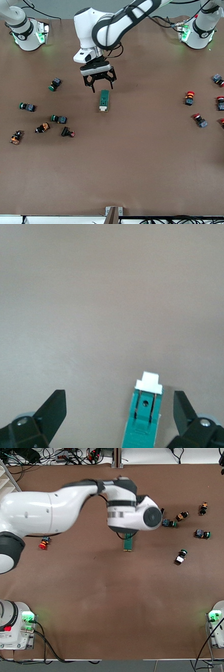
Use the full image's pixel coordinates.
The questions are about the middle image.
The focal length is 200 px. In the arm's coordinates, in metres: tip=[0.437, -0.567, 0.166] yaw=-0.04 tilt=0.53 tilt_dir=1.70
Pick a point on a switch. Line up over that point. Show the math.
Switch: at (145, 418)
Where the gripper would land: (134, 409)
Offset right in the picture: about 0.016 m
Offset up in the picture: about -0.012 m
Picture right, in the arm's axes = (cos(yaw), sin(yaw)) = (cos(-0.04), sin(-0.04)) = (0.999, -0.040)
Picture up, in the arm's axes = (-sin(yaw), cos(yaw)) = (0.040, 0.999)
Move = offset right * picture right + offset up * picture up = 0.016 * (0.999, -0.040) + (-0.012) * (0.040, 0.999) = (0.016, -0.013) m
New position = tip + move = (0.437, -0.567) + (0.016, -0.013) = (0.453, -0.580) m
Distance to move = sqrt(0.016^2 + (-0.013)^2) = 0.021 m
Lined up already (within 0.02 m)? 0.021 >= 0.02, so no
